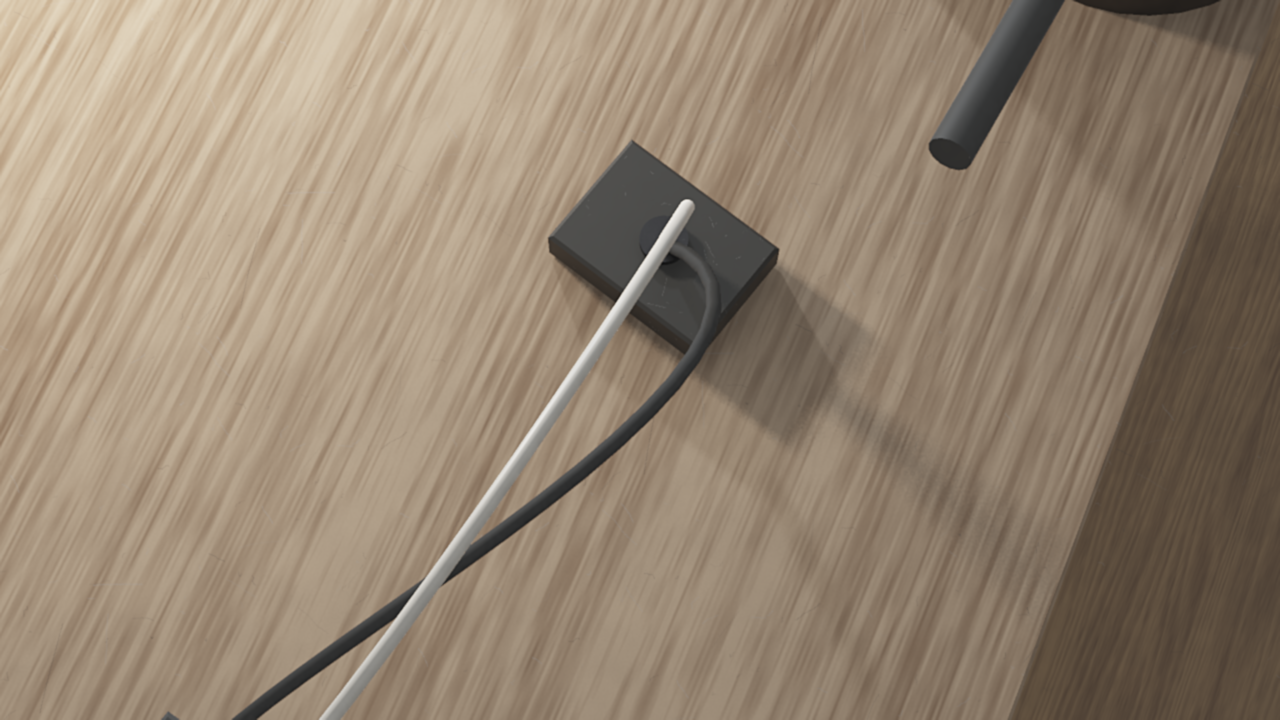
Of the spot at pixel (x=990, y=46) and the spot at pixel (x=1275, y=20), the one in front from the camera's view is the spot at pixel (x=990, y=46).
The straight-line distance between the spot at pixel (x=279, y=27) and the spot at pixel (x=341, y=489) is 25.8 cm.
In camera coordinates, the spot at pixel (x=341, y=489) has a depth of 114.6 cm.
In this image, the depth of the spot at pixel (x=316, y=641) is roughly 112.4 cm.
The depth of the spot at pixel (x=954, y=57) is 121.5 cm.
From the spot at pixel (x=1275, y=20) to the spot at pixel (x=990, y=46) it is 124.6 cm.
Measured in 3D, the distance from the spot at pixel (x=604, y=510) to the spot at pixel (x=954, y=57) is 31.0 cm.
The camera is separated from the spot at pixel (x=279, y=27) by 121.8 cm.
